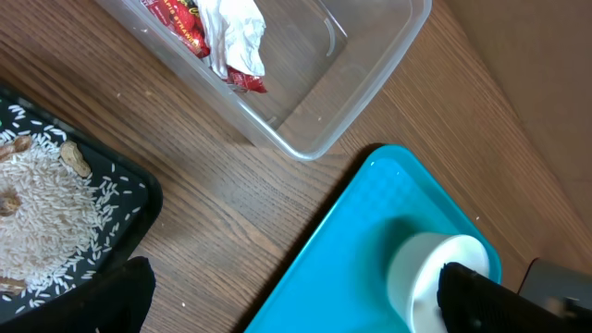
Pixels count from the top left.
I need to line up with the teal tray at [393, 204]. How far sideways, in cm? Approximately 11.5 centimeters right.
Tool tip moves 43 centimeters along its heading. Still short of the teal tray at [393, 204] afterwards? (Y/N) N
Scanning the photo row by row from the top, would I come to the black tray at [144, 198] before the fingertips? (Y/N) Y.
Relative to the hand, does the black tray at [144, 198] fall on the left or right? My answer: left.
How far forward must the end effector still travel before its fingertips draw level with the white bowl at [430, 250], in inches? About 7.1 inches.
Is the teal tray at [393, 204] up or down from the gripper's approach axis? Move down.
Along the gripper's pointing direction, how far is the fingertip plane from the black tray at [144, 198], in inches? 5.3 inches forward.
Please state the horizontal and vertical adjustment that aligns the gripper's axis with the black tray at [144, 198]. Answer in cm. Shift 12.2 centimeters left and 5.6 centimeters down.
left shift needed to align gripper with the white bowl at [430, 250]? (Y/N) N
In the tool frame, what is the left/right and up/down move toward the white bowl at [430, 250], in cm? You'd move 14.4 centimeters right and 15.0 centimeters down.
